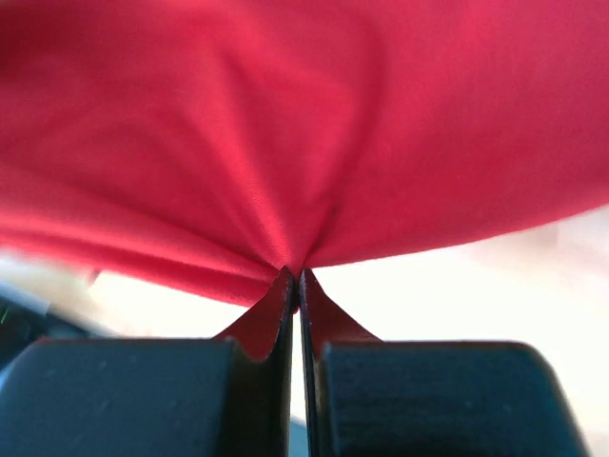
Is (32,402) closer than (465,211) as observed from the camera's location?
Yes

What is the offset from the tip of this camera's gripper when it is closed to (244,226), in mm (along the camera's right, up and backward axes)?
(-28, 21, -41)

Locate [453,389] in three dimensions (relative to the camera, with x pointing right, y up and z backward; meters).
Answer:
(0.013, -0.014, -0.031)

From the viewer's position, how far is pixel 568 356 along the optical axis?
0.706 ft

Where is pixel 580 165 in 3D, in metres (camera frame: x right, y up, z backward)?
(0.118, 0.026, -0.153)

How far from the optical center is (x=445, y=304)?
0.227 meters

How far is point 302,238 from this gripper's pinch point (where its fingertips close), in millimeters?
29

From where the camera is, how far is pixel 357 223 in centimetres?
18.0

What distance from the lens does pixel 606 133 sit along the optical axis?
5.76 inches

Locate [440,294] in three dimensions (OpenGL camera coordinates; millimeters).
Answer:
(86, -42, -225)

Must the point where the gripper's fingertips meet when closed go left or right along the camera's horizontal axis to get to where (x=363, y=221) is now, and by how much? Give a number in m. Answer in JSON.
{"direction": "right", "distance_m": 0.032}

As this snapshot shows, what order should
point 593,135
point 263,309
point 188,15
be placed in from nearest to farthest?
point 263,309, point 593,135, point 188,15

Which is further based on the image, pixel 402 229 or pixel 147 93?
pixel 147 93

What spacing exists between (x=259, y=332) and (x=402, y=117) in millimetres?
123

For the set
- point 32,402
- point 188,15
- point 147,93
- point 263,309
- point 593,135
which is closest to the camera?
point 32,402

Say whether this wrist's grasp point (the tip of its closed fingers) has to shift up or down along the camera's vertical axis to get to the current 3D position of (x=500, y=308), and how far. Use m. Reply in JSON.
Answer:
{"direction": "down", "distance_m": 0.028}

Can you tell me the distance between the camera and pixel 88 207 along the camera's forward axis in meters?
0.220

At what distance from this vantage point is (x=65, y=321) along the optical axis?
1.367 ft

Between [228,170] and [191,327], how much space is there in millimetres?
201

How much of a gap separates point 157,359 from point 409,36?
0.532 feet

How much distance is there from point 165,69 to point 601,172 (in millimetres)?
212

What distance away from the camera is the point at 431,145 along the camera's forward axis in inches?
6.62

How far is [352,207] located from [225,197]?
0.221ft

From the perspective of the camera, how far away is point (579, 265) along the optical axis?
18.6 cm

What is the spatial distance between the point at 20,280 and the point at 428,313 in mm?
441

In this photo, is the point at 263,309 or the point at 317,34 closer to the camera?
the point at 263,309

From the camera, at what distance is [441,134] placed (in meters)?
0.166
